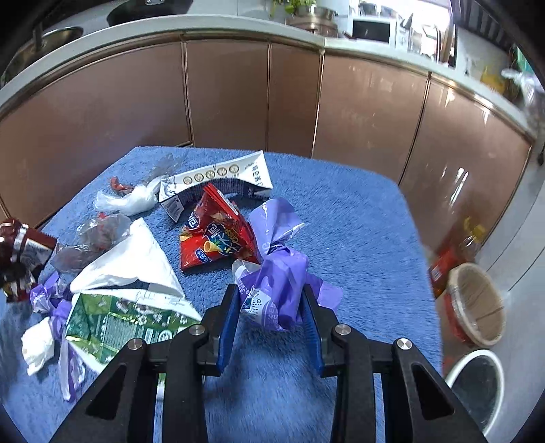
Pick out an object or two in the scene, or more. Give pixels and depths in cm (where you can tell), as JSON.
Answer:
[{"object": "purple bag", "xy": [282, 279], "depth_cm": 9.9}, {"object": "pan", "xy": [46, 37]}, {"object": "pale countertop", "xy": [204, 25]}]

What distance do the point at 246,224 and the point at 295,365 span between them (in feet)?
0.377

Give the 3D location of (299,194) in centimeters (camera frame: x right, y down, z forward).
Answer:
(3.9, -5.3, 26.1)

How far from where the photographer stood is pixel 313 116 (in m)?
0.803

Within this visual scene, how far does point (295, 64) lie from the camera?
565mm

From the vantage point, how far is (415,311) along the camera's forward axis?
0.480 ft

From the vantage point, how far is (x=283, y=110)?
67.6 cm

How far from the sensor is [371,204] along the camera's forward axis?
0.253m

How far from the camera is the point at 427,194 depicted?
2.022ft

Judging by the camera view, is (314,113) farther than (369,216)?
Yes

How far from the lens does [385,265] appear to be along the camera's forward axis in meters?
0.184

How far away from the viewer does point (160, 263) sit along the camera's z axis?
0.509 feet

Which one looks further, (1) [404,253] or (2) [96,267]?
(1) [404,253]

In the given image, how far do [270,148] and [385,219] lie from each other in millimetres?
625

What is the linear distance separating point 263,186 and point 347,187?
0.133 metres

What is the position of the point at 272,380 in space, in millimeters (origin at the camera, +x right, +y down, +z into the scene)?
(3, 96, 117)

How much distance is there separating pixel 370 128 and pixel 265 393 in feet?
2.816

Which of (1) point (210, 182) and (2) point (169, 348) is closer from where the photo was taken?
(2) point (169, 348)
